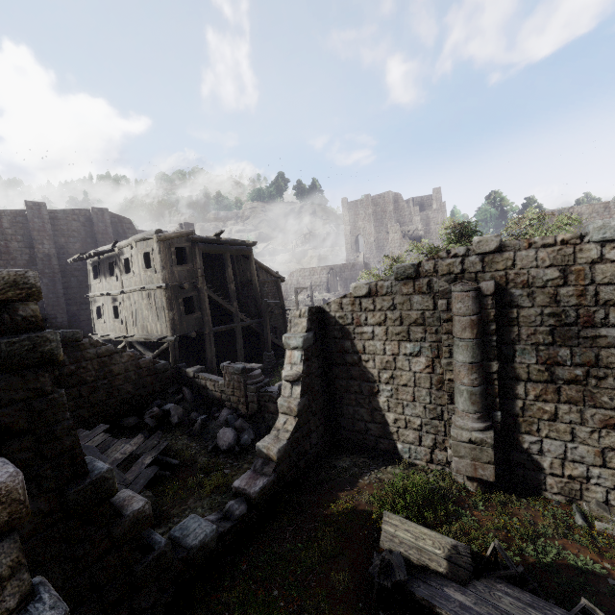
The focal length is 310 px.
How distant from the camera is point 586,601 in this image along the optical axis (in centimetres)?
480

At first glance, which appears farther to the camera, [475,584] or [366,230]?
[366,230]

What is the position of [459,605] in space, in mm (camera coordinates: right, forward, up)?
(2424, 4895, -4749)

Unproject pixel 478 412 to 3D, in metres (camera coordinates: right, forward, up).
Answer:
(4.44, 8.00, -2.74)

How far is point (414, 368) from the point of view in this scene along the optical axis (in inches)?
368

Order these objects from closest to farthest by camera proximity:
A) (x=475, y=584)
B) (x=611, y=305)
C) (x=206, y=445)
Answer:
(x=475, y=584) < (x=611, y=305) < (x=206, y=445)

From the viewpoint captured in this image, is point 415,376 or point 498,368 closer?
point 498,368

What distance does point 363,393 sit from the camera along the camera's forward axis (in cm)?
1042

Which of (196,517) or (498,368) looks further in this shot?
(498,368)

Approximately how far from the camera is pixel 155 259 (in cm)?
1664

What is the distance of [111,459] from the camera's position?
10.1 meters

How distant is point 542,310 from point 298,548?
26.2ft

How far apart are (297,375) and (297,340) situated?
1.09m

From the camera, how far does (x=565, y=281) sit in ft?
23.5

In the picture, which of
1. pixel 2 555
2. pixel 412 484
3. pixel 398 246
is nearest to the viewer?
pixel 2 555

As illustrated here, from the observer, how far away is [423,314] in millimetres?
9016

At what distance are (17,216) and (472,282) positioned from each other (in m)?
31.6

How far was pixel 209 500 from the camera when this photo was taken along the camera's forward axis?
29.4 ft

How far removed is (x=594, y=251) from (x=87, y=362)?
56.1 ft

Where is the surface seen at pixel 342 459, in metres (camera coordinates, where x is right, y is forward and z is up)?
(1.19, 10.41, -5.15)

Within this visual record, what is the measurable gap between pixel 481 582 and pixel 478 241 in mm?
7170

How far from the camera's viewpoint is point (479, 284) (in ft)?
25.9

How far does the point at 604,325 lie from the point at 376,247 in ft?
200
